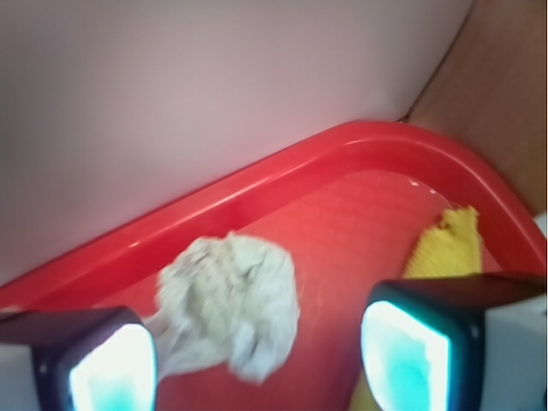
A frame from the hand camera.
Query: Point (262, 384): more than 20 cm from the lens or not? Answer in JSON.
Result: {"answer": false}
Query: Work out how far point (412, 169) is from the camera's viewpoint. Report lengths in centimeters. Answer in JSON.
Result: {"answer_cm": 14.4}
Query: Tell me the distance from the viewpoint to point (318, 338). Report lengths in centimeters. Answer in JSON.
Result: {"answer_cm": 12.0}
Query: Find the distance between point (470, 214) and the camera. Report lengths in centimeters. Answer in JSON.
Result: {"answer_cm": 12.9}
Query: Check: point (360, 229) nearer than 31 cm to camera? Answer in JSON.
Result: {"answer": true}
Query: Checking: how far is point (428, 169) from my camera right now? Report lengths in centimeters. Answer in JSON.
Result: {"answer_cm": 14.0}
